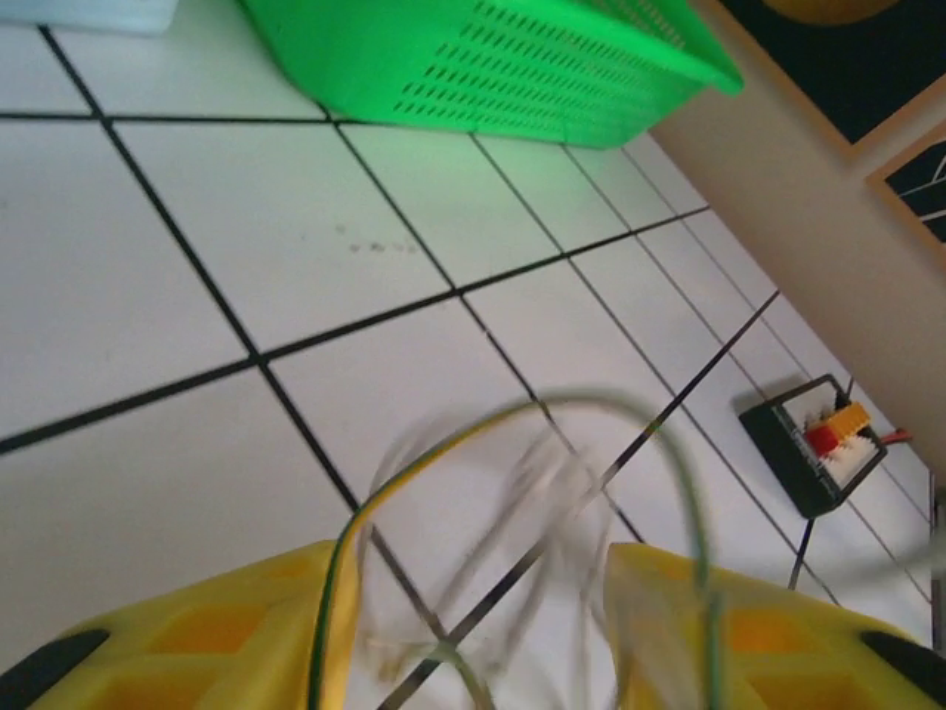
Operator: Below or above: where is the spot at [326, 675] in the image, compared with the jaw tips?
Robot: below
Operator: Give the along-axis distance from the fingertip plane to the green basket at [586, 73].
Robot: about 10.9 inches
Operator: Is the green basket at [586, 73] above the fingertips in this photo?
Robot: yes
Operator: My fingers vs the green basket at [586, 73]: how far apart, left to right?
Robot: 2.3 inches to the right
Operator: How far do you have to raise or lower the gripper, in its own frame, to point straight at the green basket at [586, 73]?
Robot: 2.8 inches up
